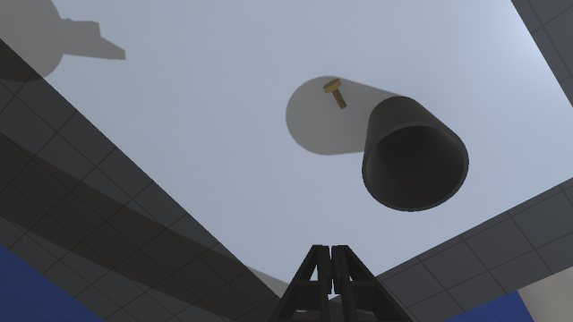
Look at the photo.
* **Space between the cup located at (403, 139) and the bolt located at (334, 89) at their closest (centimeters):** 2.1
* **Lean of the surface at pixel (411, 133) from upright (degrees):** 90
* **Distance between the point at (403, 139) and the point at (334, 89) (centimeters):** 7.4
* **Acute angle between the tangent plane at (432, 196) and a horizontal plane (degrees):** 82
